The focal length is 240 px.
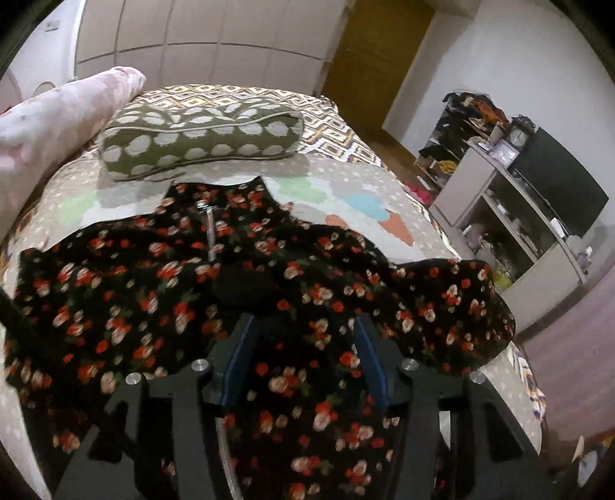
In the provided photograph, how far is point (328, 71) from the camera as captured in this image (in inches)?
79.68

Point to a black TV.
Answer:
(557, 185)

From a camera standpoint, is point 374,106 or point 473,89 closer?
point 473,89

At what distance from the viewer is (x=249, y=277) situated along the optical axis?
25.4cm

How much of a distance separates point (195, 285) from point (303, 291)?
124mm

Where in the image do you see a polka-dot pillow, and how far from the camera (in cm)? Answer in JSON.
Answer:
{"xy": [200, 141], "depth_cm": 35.4}

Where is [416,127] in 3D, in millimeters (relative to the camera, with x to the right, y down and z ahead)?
(1347, -1585, 2333)

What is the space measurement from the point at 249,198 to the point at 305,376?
0.823 ft

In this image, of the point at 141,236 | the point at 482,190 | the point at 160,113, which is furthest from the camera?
the point at 482,190

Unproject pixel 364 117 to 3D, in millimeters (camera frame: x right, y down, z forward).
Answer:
(763, -1822, 2638)

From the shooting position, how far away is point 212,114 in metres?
0.391

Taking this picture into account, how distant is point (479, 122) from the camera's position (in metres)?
1.311

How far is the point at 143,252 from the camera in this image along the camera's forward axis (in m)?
0.252

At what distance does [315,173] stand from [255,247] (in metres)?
0.273

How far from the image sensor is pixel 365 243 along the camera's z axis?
335mm

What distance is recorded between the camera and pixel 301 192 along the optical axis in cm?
42.8

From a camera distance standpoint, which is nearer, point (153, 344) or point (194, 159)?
point (153, 344)

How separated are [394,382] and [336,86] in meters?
2.956

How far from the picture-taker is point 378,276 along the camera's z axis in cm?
31.1
